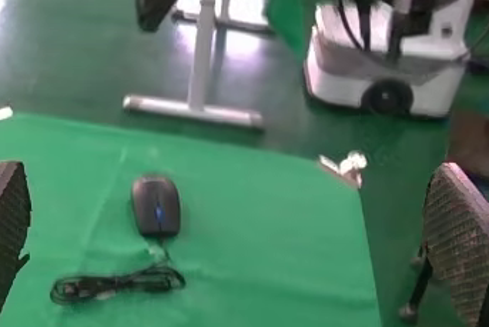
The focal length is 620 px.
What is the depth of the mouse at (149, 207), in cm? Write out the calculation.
True size ~ 4.4 cm
Opposite edges: (133, 207), (180, 207)
Apparent size = 180 - 133 = 47 px
Depth = focal length * true size / apparent size = 620 * 4.4 / 47 = 58.0 cm
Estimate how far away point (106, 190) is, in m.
0.61
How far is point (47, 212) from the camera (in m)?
0.59
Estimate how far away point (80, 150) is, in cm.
64.9
